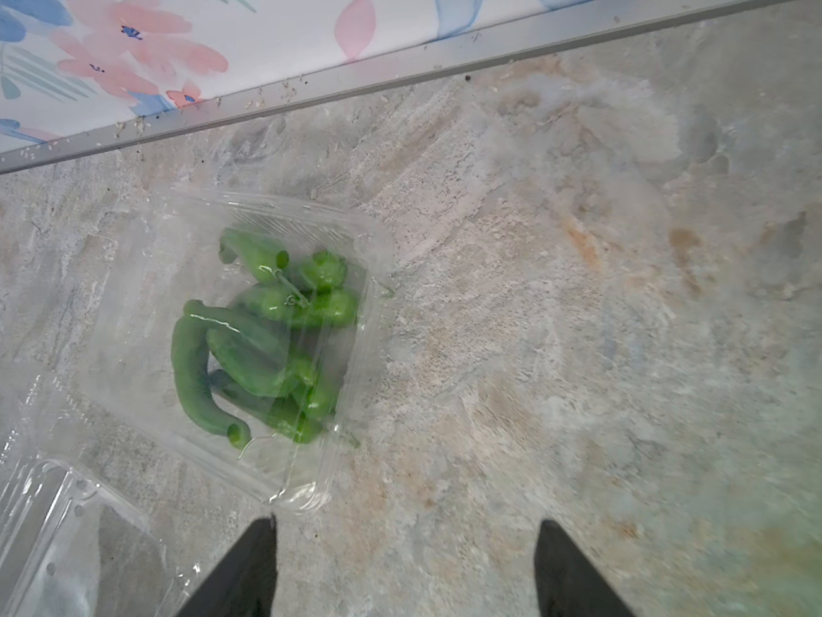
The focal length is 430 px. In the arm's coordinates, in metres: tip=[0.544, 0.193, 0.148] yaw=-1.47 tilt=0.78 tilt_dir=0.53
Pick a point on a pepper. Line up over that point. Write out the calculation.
Pepper: at (187, 351)
Going straight down, the gripper lands at: (519, 468)
Error right in the image ≈ -0.182 m
Error up in the image ≈ 0.057 m
Image right, in the arm's axes = (cos(yaw), sin(yaw)) = (cos(-1.47), sin(-1.47)) = (0.101, -0.995)
Image up, in the arm's axes = (-sin(yaw), cos(yaw)) = (0.995, 0.101)
Move = error right × image right + error up × image up = -0.182 × (0.101, -0.995) + 0.057 × (0.995, 0.101) = (0.038, 0.187) m
New position = tip + move = (0.544, 0.193) + (0.038, 0.187) = (0.582, 0.380) m
Distance to move = √(0.038² + 0.187²) = 0.191 m
Lined up to begin with (within 0.02 m)? 0.191 ≥ 0.02, so no
